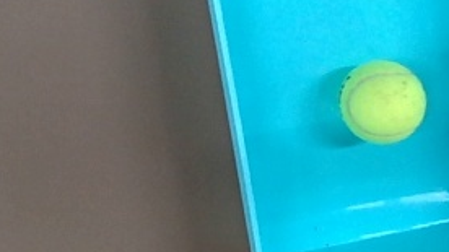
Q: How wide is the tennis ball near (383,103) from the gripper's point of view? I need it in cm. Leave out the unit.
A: 6.5
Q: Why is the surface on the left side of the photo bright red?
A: The surface on the left is not bright red; it is a dull brown.
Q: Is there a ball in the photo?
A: Yes, there is.
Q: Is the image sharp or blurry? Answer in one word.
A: Blurry
